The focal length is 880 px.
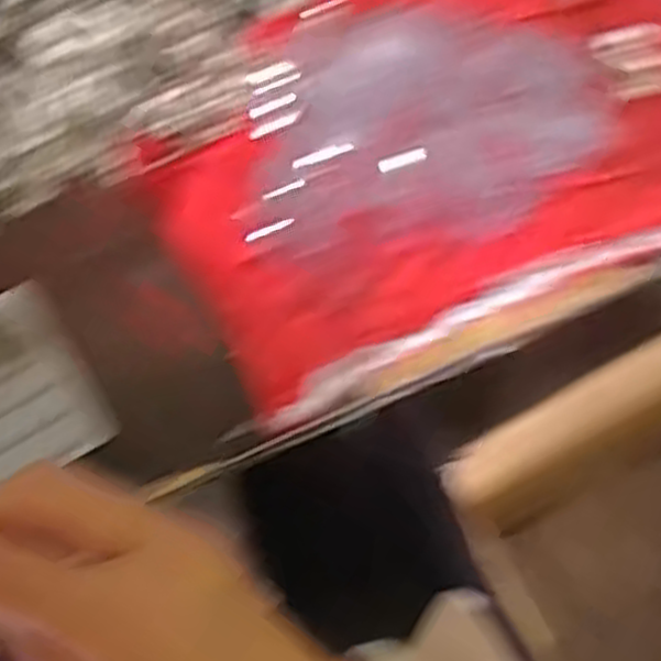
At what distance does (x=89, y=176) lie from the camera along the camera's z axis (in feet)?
1.436

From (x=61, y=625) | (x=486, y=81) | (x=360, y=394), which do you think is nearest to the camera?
(x=61, y=625)

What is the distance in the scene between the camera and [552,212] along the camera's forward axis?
1.411 ft

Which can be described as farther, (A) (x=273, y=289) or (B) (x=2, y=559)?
(A) (x=273, y=289)

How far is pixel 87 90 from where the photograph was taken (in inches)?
17.07

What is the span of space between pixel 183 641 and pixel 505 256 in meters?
0.255

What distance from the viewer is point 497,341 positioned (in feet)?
1.365

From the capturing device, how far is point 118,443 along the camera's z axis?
0.397 meters

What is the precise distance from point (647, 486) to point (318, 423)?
787mm

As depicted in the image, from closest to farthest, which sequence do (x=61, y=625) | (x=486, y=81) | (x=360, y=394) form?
(x=61, y=625)
(x=360, y=394)
(x=486, y=81)

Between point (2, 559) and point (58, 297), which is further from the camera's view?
point (58, 297)

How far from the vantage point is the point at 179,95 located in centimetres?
45.1

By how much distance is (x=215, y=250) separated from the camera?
43.3cm

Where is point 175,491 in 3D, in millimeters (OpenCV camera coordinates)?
(-69, 72, 393)

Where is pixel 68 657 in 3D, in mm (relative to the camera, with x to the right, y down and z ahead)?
(-69, 86, 232)

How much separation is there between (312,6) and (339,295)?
0.175 metres

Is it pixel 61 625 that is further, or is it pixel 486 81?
pixel 486 81

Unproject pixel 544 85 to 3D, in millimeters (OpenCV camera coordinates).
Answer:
(112, -128, 462)

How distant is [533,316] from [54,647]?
267 mm

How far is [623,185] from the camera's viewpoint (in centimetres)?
43.4

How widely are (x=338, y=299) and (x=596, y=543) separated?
2.538ft

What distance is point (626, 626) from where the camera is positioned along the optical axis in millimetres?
1033
